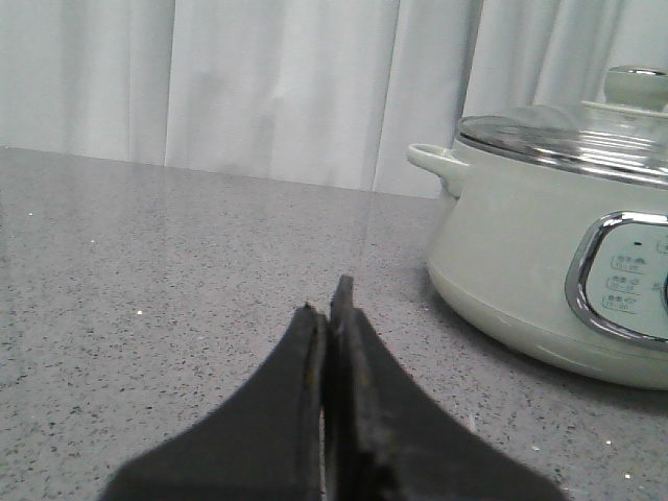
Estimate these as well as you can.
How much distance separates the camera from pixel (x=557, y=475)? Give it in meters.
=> I'd say 0.245 m.
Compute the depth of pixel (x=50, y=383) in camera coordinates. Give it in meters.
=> About 0.265 m from the camera.
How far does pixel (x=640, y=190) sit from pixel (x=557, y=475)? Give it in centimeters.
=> Approximately 15.2 cm.
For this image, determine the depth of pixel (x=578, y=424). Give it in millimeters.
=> Depth: 286 mm.
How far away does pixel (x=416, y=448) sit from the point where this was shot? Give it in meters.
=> The depth is 0.064 m.
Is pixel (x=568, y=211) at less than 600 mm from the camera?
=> yes
